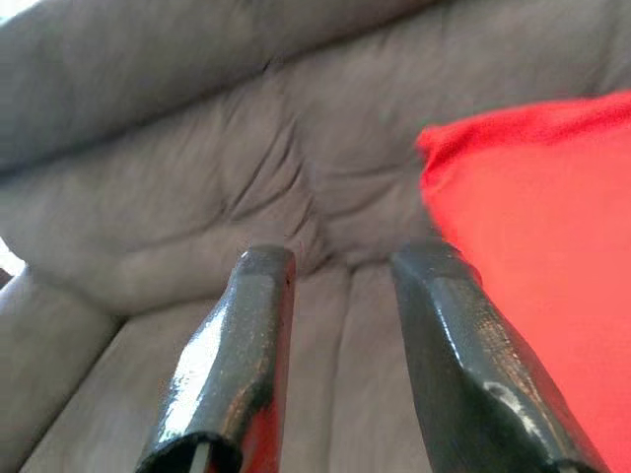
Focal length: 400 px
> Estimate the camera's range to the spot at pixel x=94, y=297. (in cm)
~79.7 cm
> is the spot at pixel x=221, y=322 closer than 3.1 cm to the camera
no
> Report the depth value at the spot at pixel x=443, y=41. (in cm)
~48.7 cm
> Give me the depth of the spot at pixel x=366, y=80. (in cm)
~52.6 cm
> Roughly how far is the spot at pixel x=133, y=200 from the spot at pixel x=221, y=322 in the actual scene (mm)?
~676 mm
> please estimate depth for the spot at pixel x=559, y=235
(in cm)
~35.1 cm
